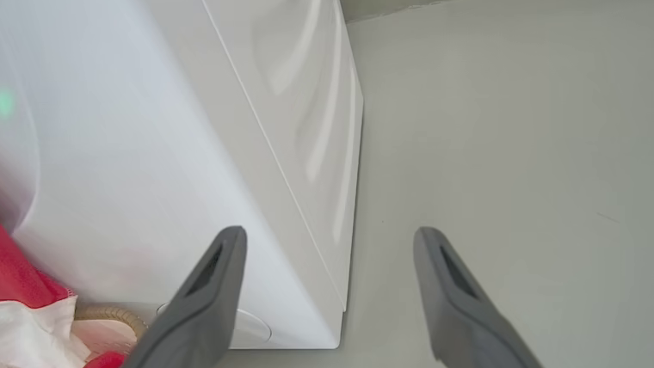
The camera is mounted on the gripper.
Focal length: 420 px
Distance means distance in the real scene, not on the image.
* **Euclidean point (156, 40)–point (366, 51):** 28 inches
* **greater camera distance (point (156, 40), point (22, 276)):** point (22, 276)
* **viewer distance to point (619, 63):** 24 inches
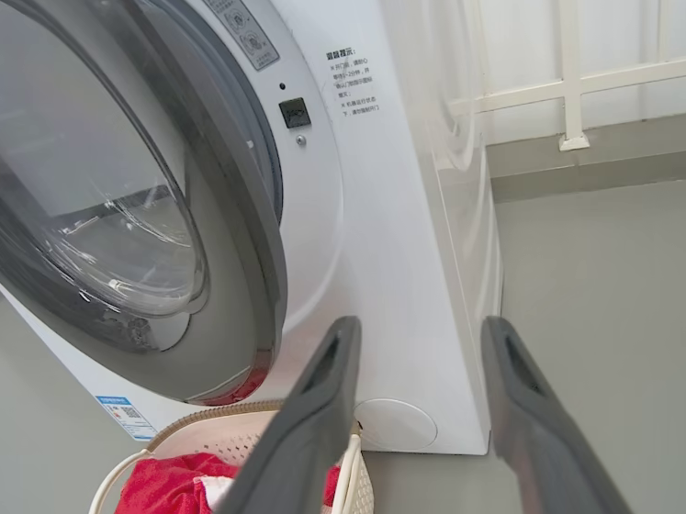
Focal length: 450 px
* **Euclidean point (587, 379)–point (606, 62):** 33 inches
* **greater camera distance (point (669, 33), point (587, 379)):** point (669, 33)
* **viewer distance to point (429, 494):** 21 inches
